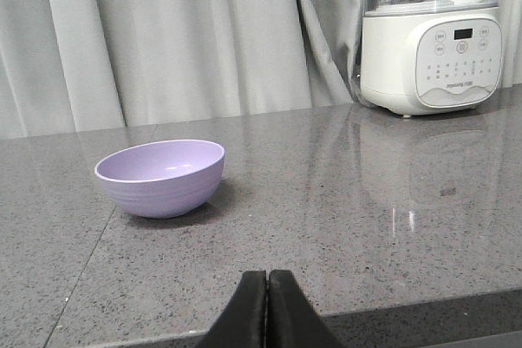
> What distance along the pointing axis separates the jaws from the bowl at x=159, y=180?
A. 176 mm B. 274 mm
B
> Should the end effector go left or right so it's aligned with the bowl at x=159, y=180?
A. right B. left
B
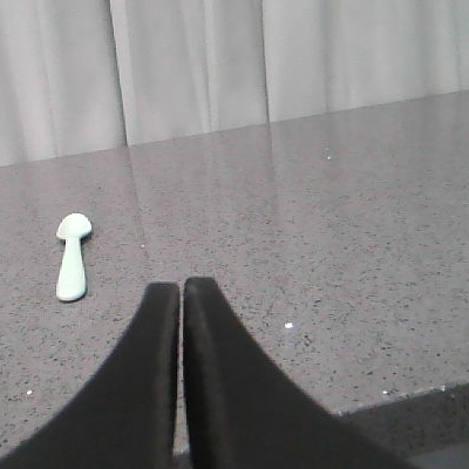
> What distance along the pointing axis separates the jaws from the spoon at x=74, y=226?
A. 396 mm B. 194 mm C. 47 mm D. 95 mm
A
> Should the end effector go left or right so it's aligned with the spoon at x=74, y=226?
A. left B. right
A
